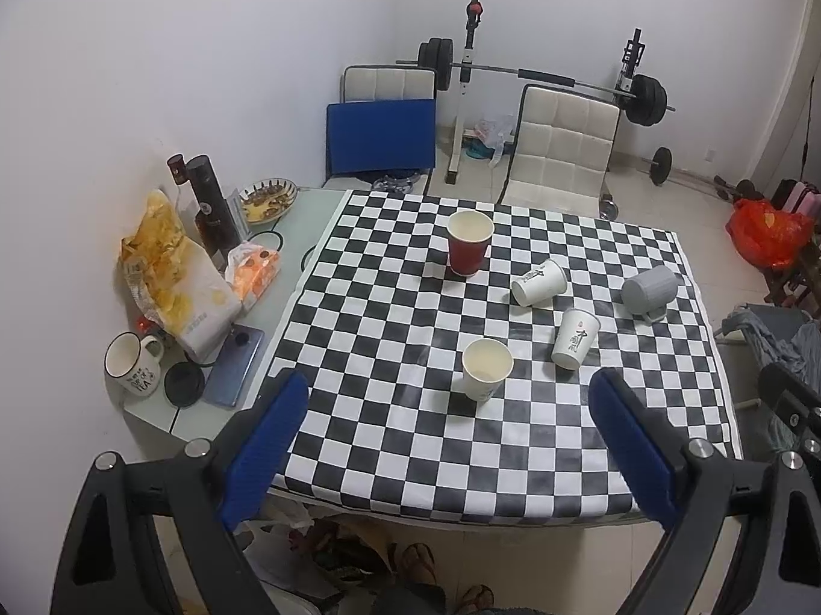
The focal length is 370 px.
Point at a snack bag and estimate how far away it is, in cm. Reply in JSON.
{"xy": [170, 273], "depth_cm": 50.5}
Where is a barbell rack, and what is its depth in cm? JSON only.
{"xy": [540, 74], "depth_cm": 191.4}
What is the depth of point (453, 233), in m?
0.666
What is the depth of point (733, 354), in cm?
141.3
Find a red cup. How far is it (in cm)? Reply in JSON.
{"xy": [469, 243], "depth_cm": 65.9}
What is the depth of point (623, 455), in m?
0.085
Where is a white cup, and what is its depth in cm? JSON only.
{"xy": [487, 378], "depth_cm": 50.2}
